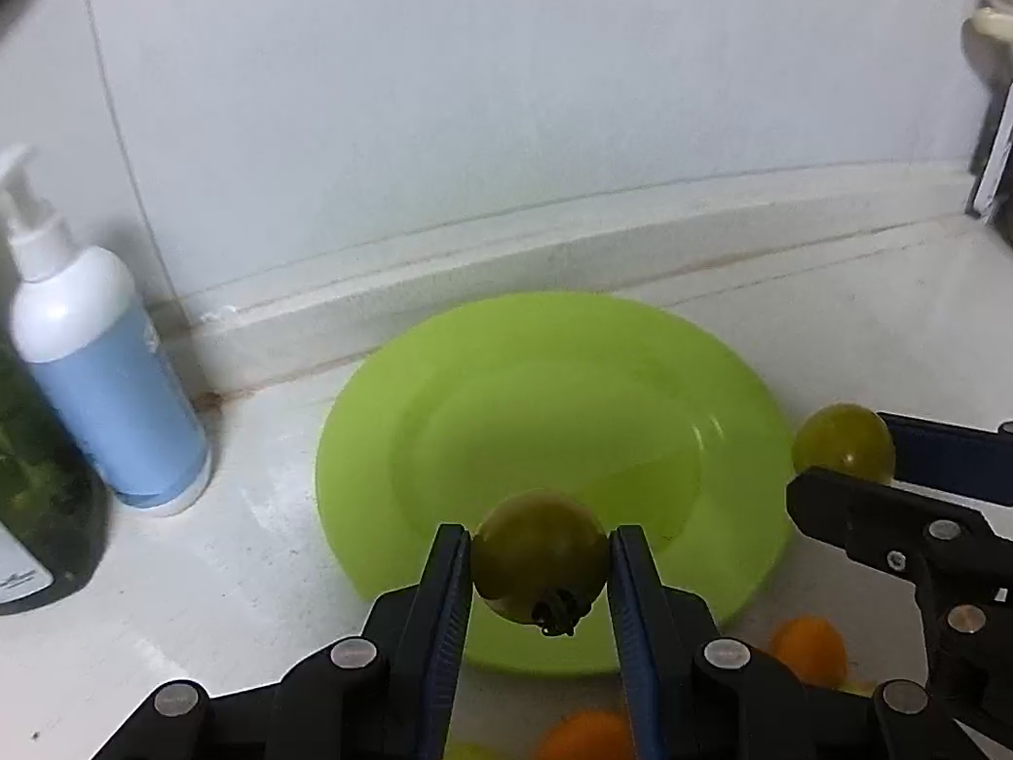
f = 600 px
### Measuring each object's horizontal distance from the right edge of the image, which is closer, the small green fruit at [542, 572] or the white-and-blue pump bottle at [98, 372]?
the small green fruit

### After applying np.flipud to the image, which would appear lower, the small green fruit at [542, 572] or the white-and-blue pump bottle at [98, 372]?
the white-and-blue pump bottle

### Suppose a depth sensor read the white-and-blue pump bottle at [98, 372] as exactly as far away as the small green fruit at [542, 572], and the reading for the small green fruit at [542, 572] was accurate. Was the reading for the white-and-blue pump bottle at [98, 372] too low or too high?
too low

### If this image were displayed mirrored, would the white-and-blue pump bottle at [98, 372] show up on the left or right half?
right

### With only the camera's flash lighting them and equally reflective surfaces, which should I tell someone will look brighter, the small green fruit at [542, 572] or the white-and-blue pump bottle at [98, 372]?
the small green fruit

